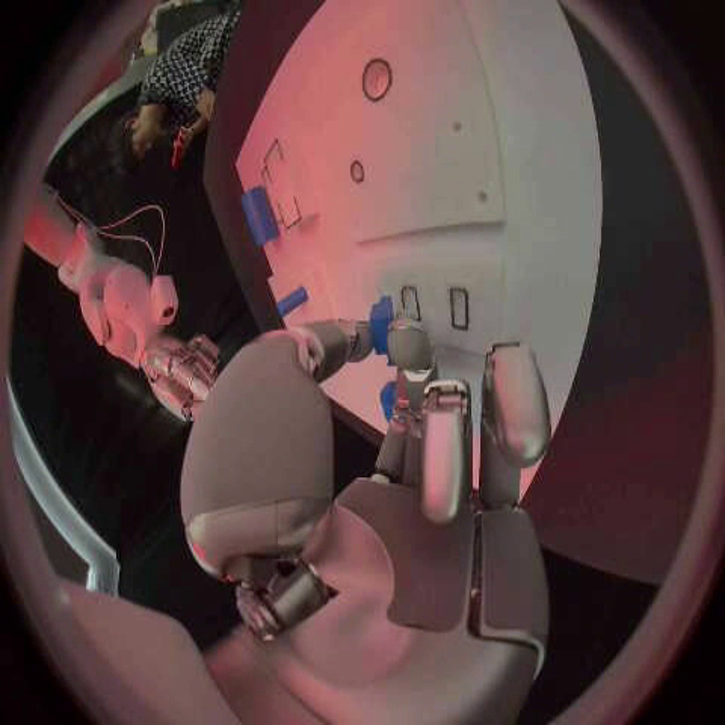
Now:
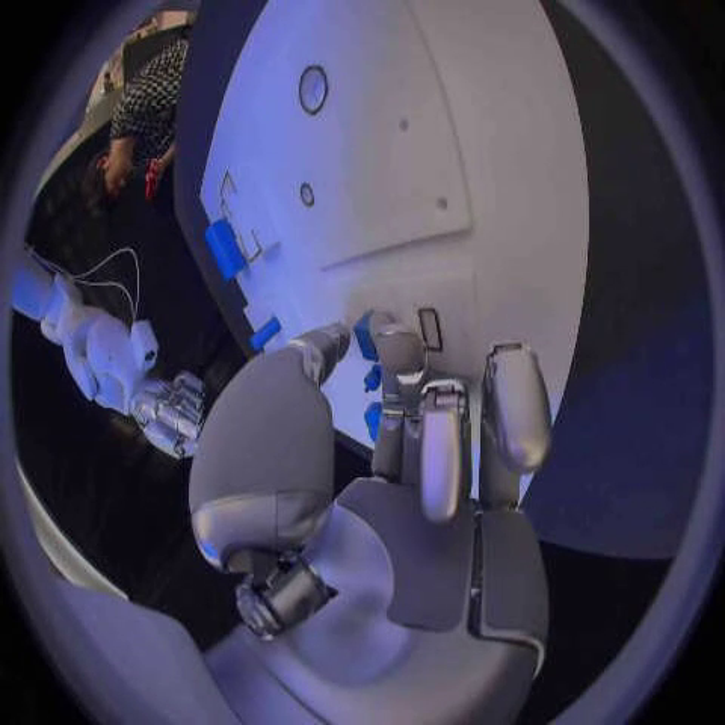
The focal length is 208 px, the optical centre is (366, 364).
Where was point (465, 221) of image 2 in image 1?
[501, 214]
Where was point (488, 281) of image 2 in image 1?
[514, 271]
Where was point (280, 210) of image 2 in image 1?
[325, 183]
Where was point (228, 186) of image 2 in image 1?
[275, 154]
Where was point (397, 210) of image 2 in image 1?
[442, 197]
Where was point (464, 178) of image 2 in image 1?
[501, 180]
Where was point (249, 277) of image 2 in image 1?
[280, 246]
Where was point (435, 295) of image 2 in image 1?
[466, 277]
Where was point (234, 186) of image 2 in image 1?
[282, 154]
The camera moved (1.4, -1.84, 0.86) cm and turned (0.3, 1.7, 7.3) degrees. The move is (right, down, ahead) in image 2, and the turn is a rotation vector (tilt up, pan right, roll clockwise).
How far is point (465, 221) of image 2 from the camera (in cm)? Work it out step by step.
In image 1: (501, 214)
Lens distortion: too large to triangulate
Depth ≈ 7.5 cm
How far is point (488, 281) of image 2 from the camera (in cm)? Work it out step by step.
In image 1: (514, 271)
Lens distortion: too large to triangulate
Depth ≈ 8.7 cm
